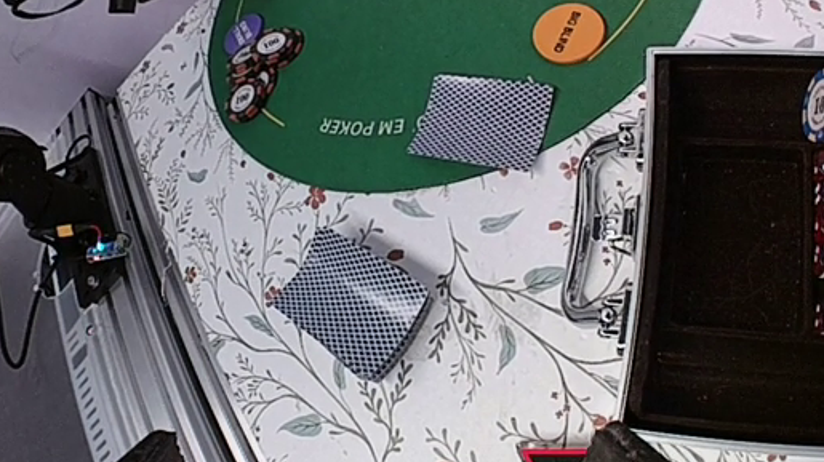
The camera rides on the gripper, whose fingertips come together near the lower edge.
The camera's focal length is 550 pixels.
(1) Should the jaws be shifted right to match up with the orange button? Answer in JSON.
Solution: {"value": true}
(2) Still short of the orange button after the jaws advance 40cm straight ahead? Answer in JSON.
Solution: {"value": false}
(3) In the wrist cam, what up/down offset separates the end effector's pointing axis from the orange button in cm? Round it. Answer in JSON. Count up as positive.
Solution: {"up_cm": 3}
